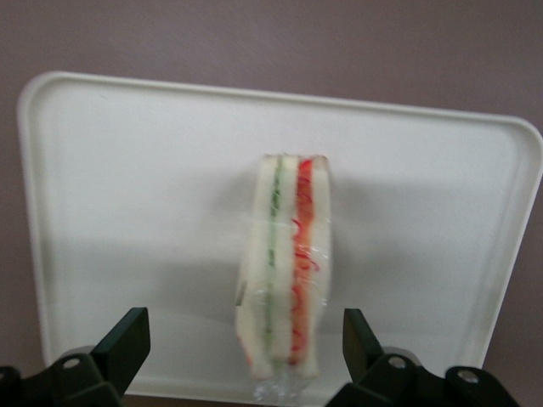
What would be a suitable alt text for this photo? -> A plastic-wrapped layered sandwich on a white tray, with two black gripper fingers at the bottom.
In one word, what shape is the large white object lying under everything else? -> Rectangular
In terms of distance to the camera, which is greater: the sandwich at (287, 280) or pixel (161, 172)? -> pixel (161, 172)
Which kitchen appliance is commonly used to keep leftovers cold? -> A refrigerator
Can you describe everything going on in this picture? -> A sandwich in clear wrapping, with green and red layers between white bread, lies on a white tray with rounded corners. The tray rests on a plain brownish surface. Two black gripper fingers reach in from the bottom edge of the view.
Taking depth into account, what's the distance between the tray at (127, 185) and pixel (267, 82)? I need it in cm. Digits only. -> 13.1
